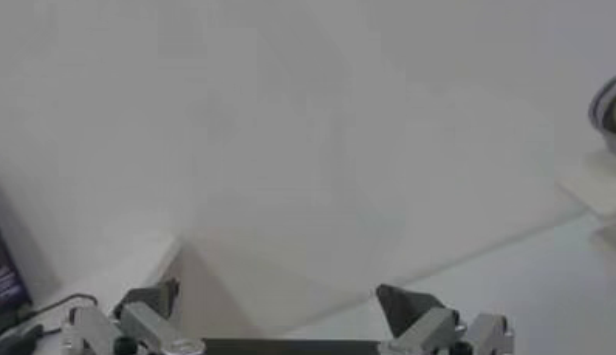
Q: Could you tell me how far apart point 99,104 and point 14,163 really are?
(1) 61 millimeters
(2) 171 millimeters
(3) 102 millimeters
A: 2
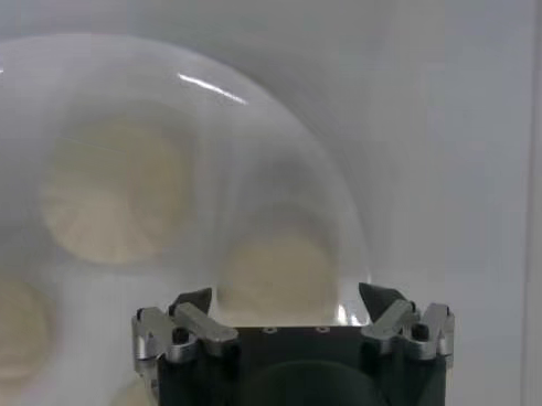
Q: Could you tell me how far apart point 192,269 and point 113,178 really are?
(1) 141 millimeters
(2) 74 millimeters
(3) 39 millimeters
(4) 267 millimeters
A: 2
